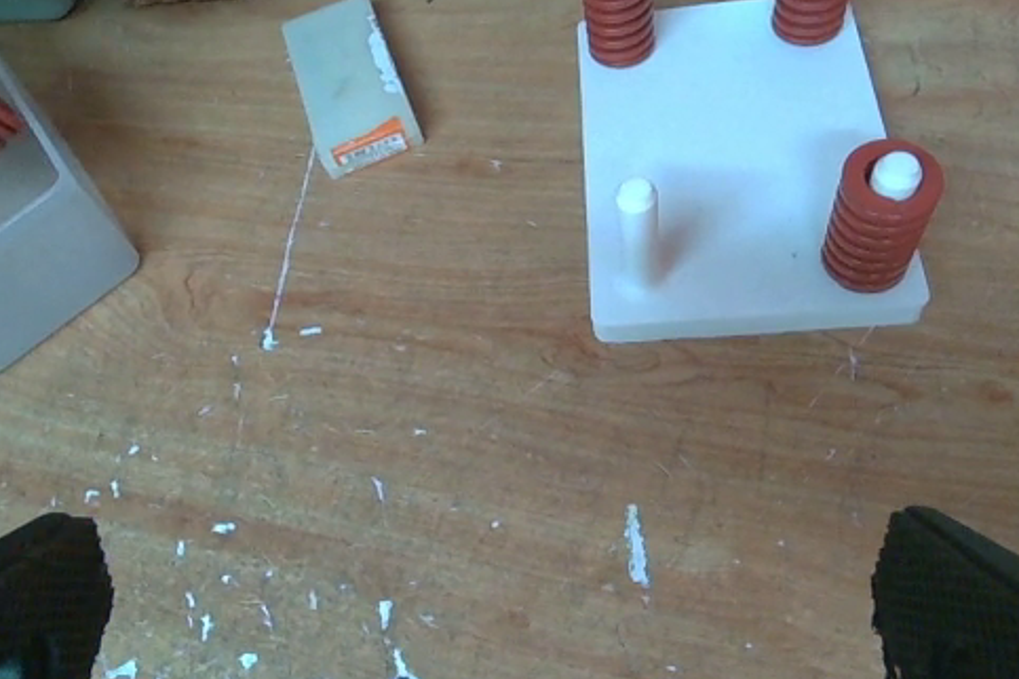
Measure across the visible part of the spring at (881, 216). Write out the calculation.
Actual span ≈ 2.7 cm
Opposite edges: (836, 202), (922, 230)
Apparent span = sqrt((922 - 836)^2 + (230 - 202)^2) = 90 px
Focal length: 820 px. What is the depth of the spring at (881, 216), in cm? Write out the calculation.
Depth = focal length * actual span / apparent span = 820 * 2.7 / 90 = 24.6 cm
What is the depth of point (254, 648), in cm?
28.9
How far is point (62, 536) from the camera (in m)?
0.087
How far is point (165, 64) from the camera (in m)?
0.452
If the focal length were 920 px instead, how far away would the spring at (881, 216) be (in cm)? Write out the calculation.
Depth = focal length * actual span / apparent span = 920 * 2.7 / 90 = 27.6 cm
